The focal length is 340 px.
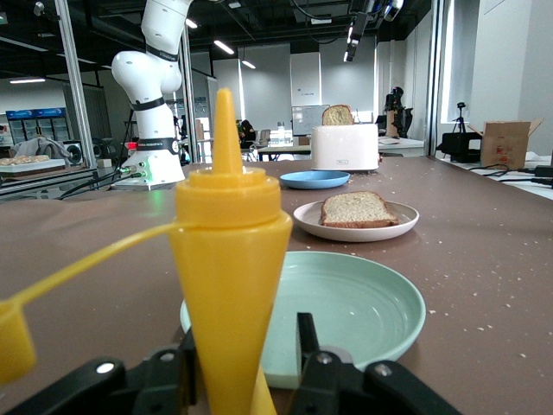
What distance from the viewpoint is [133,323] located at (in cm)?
30.0

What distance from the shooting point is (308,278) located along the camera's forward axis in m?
0.354

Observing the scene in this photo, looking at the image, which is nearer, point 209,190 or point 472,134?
point 209,190

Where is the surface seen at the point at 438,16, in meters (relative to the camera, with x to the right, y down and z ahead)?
(0.652, -0.785, 1.352)

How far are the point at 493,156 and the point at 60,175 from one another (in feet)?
6.161

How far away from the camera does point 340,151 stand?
111.7cm

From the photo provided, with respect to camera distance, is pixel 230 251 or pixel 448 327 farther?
pixel 448 327

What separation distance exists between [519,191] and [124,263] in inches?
32.66

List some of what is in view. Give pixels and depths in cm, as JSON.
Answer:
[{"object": "yellow bottle", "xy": [229, 258], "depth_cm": 9.0}]

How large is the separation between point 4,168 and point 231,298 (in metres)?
1.906

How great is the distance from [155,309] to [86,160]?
1.827 m

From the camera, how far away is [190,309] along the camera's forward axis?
4.00 inches

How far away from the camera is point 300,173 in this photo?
1007 mm

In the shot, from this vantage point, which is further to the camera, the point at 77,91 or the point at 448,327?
the point at 77,91

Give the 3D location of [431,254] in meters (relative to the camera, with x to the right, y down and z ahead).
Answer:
(0.195, 0.058, 0.425)

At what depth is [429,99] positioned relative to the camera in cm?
146.2

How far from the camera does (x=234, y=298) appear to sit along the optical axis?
0.095 m

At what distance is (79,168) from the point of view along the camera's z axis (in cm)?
185.4
